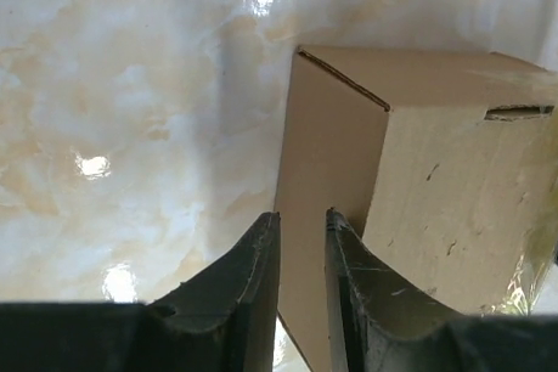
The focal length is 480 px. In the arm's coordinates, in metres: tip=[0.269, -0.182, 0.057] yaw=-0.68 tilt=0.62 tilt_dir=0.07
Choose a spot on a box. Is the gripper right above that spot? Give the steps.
Box: pixel (455, 157)
Spot straight below the gripper: (249, 167)
Error right in the image ~ 0.043 m
Error up in the image ~ 0.021 m
Image right, in the arm's axes = (cos(yaw), sin(yaw)) = (cos(-0.68), sin(-0.68)) = (0.778, -0.629)
Image up, in the arm's axes = (-sin(yaw), cos(yaw)) = (0.629, 0.778)
Move = error right * image right + error up * image up = 0.043 * (0.778, -0.629) + 0.021 * (0.629, 0.778) = (0.047, -0.011) m
New position = tip + move = (0.269, -0.182) + (0.047, -0.011) = (0.316, -0.193) m
Length of the move = sqrt(0.047**2 + (-0.011)**2) = 0.048 m
Lined up (within 0.02 m)? 0.048 >= 0.02, so no
